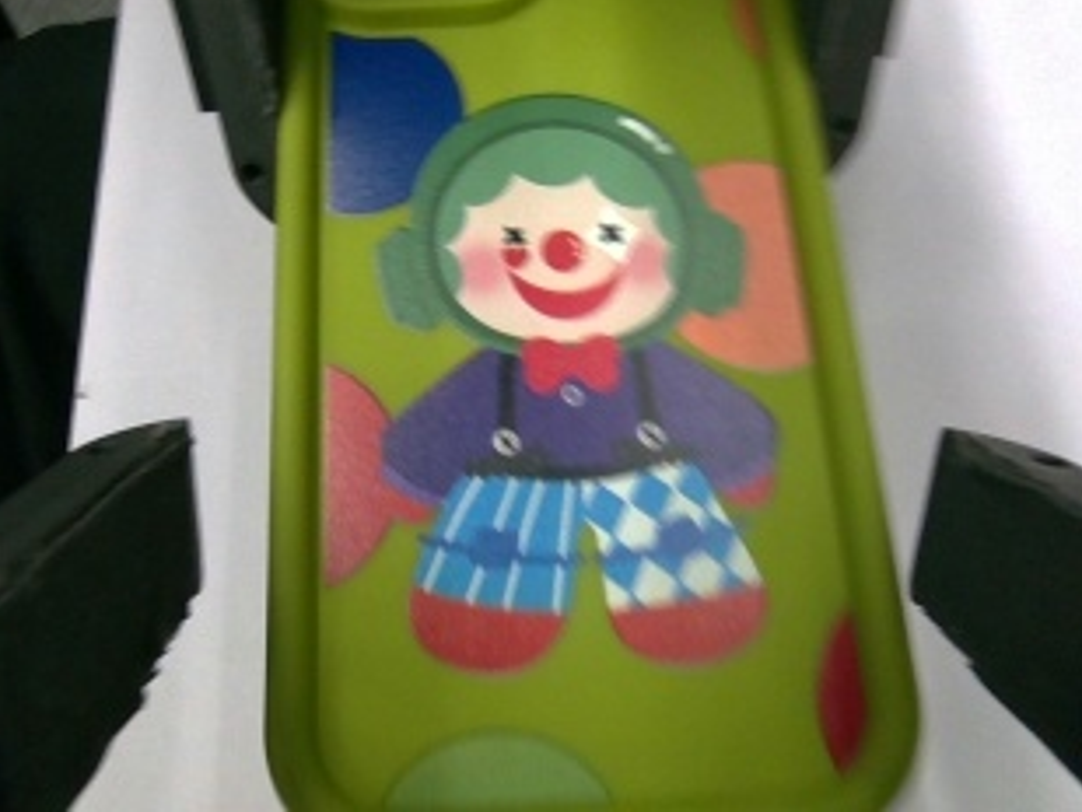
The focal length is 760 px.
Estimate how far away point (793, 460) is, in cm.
9.3
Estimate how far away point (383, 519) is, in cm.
9.1
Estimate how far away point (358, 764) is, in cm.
8.5
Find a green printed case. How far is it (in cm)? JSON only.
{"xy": [586, 628], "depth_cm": 8.8}
